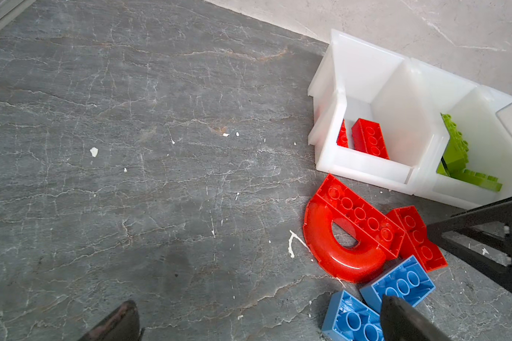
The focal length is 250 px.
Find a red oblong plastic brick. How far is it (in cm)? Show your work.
Pixel: (336, 205)
Edges: (323, 268), (370, 205)
Size in the image = sqrt((370 - 323)^2 + (268 - 205)^2) = 79 px
Real size ≈ 8.1 cm
Distance = focal length * real size / size in the image = 250 * 8.1 / 79 = 25.6 cm
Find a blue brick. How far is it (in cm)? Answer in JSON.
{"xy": [351, 323], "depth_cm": 20.1}
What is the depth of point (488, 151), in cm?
32.3
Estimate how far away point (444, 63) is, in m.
0.53
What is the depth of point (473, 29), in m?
0.48
